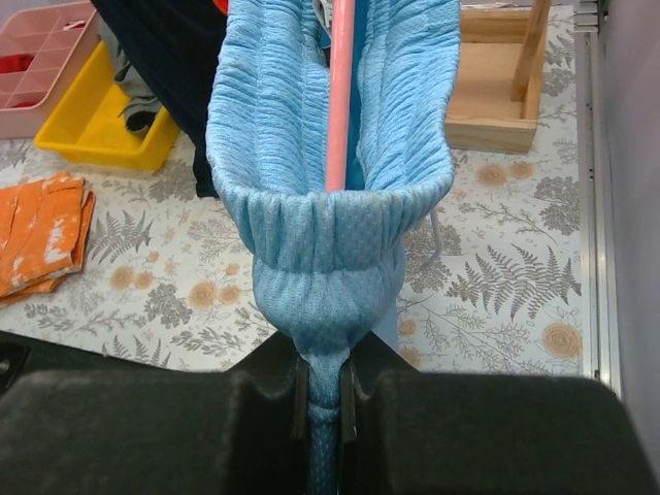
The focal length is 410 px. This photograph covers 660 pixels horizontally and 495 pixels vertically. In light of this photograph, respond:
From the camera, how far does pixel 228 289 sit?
0.575 m

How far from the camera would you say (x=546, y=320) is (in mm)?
472

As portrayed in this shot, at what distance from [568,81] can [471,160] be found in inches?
8.06

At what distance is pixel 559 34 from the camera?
0.656 metres

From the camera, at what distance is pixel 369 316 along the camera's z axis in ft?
0.279

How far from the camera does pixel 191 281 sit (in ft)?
1.947

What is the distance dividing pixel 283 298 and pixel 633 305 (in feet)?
1.677

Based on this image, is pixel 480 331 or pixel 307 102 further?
pixel 480 331

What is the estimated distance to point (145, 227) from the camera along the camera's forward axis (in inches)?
25.79

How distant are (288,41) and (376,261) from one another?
7.1 centimetres

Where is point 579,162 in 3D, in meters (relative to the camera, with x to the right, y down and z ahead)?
(0.344, -0.124, 0.555)

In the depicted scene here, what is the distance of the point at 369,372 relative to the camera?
79 mm

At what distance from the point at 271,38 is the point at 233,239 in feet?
1.694

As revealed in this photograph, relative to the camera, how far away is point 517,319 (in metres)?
0.479

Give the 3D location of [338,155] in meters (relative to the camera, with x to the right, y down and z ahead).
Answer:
(0.002, -0.024, 0.102)

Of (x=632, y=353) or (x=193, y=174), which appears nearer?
(x=632, y=353)

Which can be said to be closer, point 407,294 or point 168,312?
point 407,294
